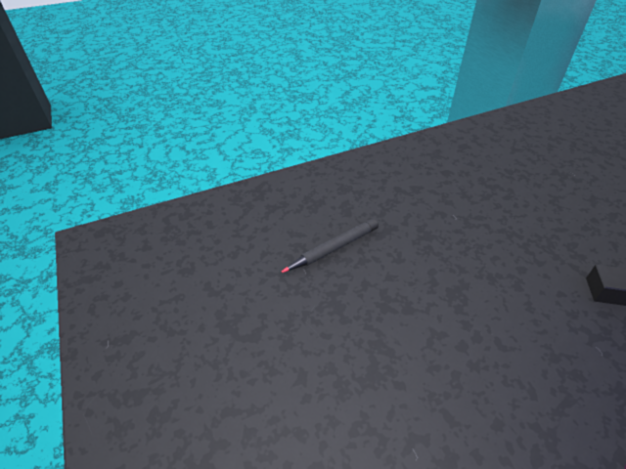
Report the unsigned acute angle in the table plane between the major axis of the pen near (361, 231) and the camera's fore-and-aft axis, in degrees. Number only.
55
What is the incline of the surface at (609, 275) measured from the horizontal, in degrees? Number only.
0
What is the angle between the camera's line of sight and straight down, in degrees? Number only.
46
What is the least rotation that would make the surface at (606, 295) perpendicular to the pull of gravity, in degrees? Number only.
90
